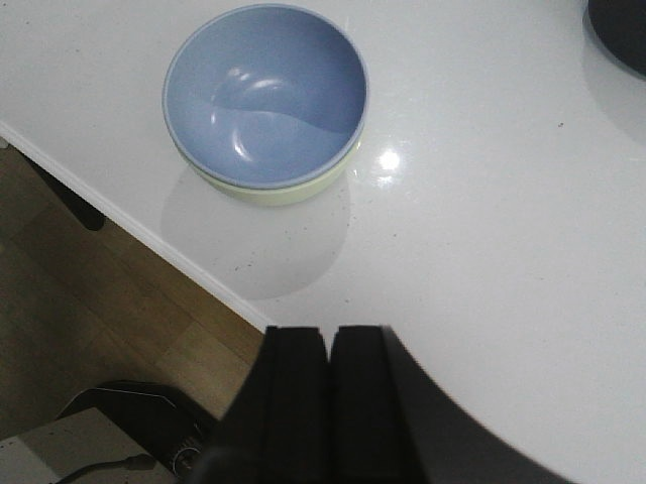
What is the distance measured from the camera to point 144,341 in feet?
3.62

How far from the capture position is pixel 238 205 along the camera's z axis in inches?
14.80

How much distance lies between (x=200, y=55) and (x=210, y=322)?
856mm

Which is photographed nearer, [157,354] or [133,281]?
[157,354]

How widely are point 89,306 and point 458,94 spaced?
39.59 inches

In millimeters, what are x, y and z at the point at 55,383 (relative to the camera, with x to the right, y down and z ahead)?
(-563, 327, 1067)

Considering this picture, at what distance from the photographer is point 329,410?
0.09 metres

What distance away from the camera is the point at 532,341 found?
0.33m

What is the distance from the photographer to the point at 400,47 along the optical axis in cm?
44.2

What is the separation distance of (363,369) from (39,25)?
1.604ft

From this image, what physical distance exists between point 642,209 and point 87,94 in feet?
1.47

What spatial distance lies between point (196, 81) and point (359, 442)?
31.8 centimetres

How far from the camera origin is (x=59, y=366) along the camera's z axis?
1.08 m

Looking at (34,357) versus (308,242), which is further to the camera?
(34,357)

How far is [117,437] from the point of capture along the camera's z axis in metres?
0.83

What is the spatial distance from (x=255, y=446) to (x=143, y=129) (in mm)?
372

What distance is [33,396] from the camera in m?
1.05

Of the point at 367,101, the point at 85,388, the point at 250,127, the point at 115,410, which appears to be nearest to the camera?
the point at 367,101

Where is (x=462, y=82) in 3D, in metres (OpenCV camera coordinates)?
(0.122, -0.126, 0.425)

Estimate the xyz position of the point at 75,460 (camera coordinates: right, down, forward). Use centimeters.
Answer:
(-34.0, 32.0, 69.7)

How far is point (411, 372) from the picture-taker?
0.306 feet

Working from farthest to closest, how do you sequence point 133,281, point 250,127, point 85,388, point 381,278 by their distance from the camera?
point 133,281, point 85,388, point 250,127, point 381,278

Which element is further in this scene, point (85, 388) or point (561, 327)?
point (85, 388)
